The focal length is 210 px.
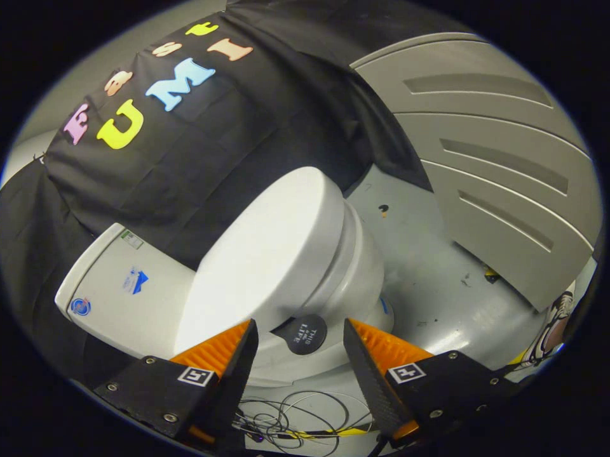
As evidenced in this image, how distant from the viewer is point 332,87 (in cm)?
82.6

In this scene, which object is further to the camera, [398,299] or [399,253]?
[399,253]

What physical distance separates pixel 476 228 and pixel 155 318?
656 mm

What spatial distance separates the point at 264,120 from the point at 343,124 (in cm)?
41.0

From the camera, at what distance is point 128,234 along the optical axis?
385 millimetres

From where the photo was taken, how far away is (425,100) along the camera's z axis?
0.604 feet

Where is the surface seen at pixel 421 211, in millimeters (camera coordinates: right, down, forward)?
(388, -70, 617)

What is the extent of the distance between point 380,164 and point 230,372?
3.399ft

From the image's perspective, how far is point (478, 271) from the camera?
37.9 cm

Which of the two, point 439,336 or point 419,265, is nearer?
point 439,336

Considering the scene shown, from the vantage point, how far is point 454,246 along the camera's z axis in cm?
46.6

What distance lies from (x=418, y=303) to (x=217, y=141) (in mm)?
1087

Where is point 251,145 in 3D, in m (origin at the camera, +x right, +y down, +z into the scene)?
(-0.257, -0.466, 0.912)

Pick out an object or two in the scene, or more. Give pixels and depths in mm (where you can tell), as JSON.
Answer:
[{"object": "bowl", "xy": [364, 273]}, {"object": "grey panel", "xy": [494, 158]}, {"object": "grey floor", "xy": [437, 273], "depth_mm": 451}, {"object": "white tank", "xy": [126, 285]}]

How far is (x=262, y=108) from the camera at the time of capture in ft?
2.80

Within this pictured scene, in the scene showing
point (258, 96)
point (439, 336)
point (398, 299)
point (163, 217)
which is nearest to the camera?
point (439, 336)

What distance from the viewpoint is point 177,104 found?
2.450 feet

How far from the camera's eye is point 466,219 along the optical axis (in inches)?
12.64
